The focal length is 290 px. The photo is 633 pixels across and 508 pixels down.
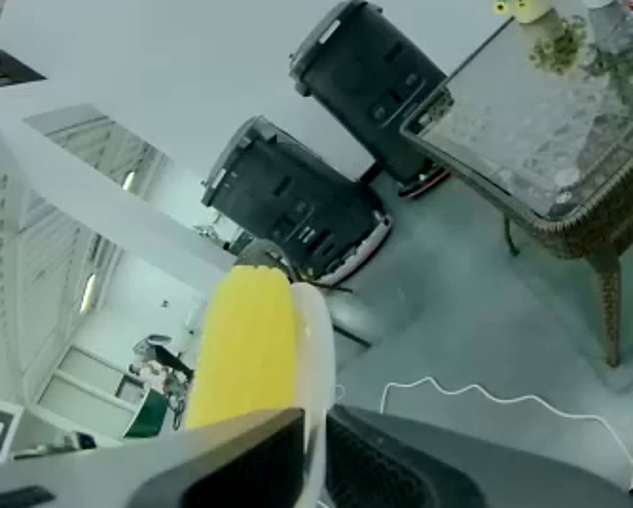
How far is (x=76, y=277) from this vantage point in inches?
173.83

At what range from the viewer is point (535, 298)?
2.694 ft

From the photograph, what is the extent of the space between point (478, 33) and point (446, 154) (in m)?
2.135

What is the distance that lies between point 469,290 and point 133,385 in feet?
23.078

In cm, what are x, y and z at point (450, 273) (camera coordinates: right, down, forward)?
(59.2, 8.3, 119.9)

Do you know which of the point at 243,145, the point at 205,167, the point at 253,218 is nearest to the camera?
the point at 243,145

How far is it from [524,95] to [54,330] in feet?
22.526

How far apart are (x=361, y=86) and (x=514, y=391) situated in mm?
1476

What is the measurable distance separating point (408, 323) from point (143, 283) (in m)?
5.719

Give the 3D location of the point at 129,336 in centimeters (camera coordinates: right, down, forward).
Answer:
(-422.9, 180.8, 567.0)

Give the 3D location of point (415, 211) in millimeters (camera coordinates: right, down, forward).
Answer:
(595, -261, 1666)

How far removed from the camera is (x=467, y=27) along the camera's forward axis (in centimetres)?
170.4

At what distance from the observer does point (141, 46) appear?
1.758 metres

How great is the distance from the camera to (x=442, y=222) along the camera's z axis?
4.661 feet

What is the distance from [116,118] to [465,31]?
2.853 m

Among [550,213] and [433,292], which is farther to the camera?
[433,292]

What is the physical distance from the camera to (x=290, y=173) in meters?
1.567

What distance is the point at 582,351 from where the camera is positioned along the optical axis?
610mm

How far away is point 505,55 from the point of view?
554mm

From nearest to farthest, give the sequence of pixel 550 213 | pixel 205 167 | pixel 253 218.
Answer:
pixel 550 213, pixel 253 218, pixel 205 167

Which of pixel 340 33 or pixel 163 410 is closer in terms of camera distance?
pixel 340 33

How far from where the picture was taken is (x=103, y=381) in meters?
5.063

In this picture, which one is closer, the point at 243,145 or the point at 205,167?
the point at 243,145
